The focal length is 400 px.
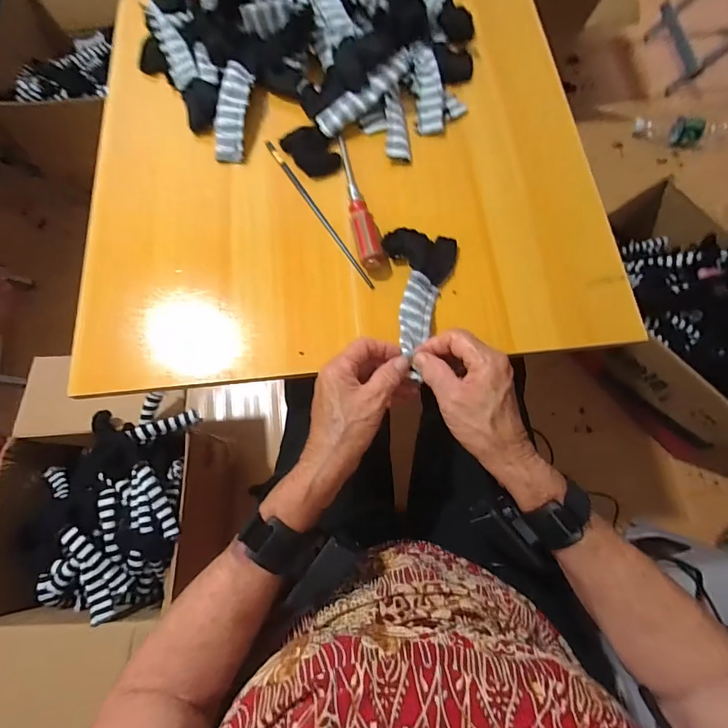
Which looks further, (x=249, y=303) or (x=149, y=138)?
(x=149, y=138)

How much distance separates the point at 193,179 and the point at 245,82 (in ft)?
0.450

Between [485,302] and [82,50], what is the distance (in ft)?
4.156

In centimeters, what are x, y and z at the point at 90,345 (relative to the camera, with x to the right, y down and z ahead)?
(-28.8, -1.9, 42.2)

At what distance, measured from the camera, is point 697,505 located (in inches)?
33.35

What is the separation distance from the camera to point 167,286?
440 mm

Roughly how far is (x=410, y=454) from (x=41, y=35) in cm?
147.9

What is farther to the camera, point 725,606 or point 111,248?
point 725,606

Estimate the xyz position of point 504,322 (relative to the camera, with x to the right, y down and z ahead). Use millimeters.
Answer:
(148, -44, 423)

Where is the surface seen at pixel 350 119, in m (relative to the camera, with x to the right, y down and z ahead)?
(-0.016, -0.299, 0.489)

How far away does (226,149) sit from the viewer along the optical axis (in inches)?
19.16

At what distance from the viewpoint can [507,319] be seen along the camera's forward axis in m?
0.425

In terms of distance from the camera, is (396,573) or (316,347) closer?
(396,573)

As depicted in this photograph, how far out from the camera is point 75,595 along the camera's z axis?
0.641 meters

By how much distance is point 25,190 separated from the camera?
3.846 ft

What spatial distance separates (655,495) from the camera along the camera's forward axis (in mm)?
862

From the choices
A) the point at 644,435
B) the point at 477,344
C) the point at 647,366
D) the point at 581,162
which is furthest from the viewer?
the point at 644,435

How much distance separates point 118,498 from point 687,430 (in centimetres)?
100.3

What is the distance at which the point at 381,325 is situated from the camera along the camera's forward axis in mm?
430

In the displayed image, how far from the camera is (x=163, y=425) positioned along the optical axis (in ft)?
2.037

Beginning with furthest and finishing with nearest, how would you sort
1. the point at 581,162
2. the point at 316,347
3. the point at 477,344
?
the point at 581,162 > the point at 316,347 > the point at 477,344

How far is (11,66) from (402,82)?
1.195m

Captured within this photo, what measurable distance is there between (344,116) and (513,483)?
45.3 cm
